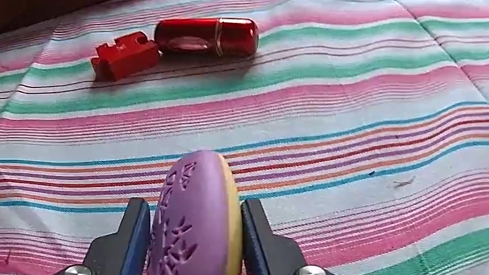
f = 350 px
If you widened the canvas to add room next to the shiny red cylinder at (207,38) on the side away from the red jigsaw-shaped block at (125,59), which edge would you extend, right or left? Return JSON.
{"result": "right"}

After swapping the positions of the red jigsaw-shaped block at (125,59) and the shiny red cylinder at (207,38) in an editor, which side of the red jigsaw-shaped block at (125,59) is the shiny red cylinder at (207,38) on, right or left? Return JSON.
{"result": "left"}

